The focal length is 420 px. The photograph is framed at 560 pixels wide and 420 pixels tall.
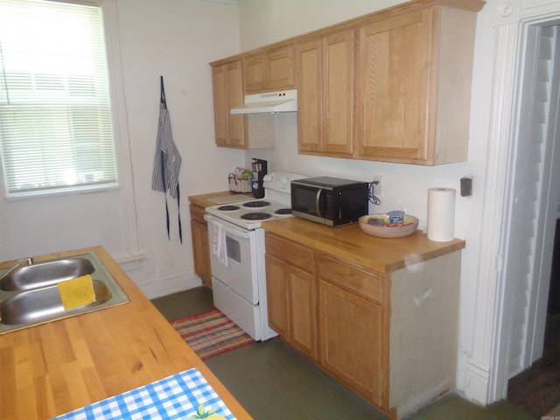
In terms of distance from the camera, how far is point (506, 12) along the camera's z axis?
1.98 meters

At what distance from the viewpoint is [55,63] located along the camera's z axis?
129 inches

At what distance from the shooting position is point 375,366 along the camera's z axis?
2.17m

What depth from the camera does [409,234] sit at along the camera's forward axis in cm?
243

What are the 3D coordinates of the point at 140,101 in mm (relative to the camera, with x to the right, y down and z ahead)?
(-1231, -961, 3666)

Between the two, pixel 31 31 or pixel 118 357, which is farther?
pixel 31 31

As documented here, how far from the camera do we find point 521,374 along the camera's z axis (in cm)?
261

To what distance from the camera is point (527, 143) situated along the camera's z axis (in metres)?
2.15

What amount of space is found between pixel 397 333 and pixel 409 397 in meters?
0.44

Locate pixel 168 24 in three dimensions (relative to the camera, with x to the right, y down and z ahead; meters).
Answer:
(-1.00, -1.66, 3.71)

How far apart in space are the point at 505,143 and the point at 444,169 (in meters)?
0.37

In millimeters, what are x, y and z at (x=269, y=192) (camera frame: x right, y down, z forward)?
(-89, -151, 3691)

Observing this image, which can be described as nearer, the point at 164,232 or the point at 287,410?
the point at 287,410

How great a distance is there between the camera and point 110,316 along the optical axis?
1620 millimetres

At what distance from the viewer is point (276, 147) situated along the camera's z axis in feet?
12.4

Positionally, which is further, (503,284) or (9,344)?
(503,284)

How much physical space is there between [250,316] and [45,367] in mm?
1863

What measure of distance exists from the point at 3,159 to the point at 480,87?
3.32m

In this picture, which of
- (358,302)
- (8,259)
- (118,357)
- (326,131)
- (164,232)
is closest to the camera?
(118,357)

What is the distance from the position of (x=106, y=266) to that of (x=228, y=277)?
1267 mm

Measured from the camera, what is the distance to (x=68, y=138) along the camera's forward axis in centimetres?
339

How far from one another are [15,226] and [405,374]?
3.06m

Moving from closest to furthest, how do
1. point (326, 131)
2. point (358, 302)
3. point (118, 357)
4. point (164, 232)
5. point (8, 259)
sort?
point (118, 357)
point (358, 302)
point (326, 131)
point (8, 259)
point (164, 232)
